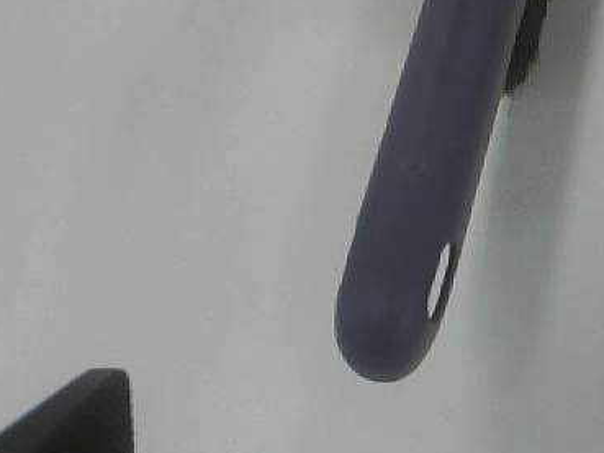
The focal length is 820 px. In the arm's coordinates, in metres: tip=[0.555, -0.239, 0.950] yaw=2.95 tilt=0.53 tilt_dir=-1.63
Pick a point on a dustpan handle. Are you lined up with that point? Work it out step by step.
Dustpan handle: pixel (421, 192)
Spot straight below the gripper: (411, 376)
Gap right in the image ≈ 0.005 m
Gap up in the image ≈ 0.051 m
Image right, in the arm's axes = (cos(yaw), sin(yaw)) = (cos(2.95), sin(2.95)) = (-0.982, 0.190)
Image up, in the arm's axes = (-sin(yaw), cos(yaw)) = (-0.190, -0.982)
Move = gap right * image right + gap up * image up = 0.005 * (-0.982, 0.190) + 0.051 * (-0.190, -0.982) = (-0.015, -0.049) m
Goal = tip + move = (0.555, -0.239) + (-0.015, -0.049) = (0.540, -0.288) m
Distance to move = sqrt((-0.015)^2 + (-0.049)^2) = 0.051 m
Lined up (within 0.02 m)? 0.051 >= 0.02, so no
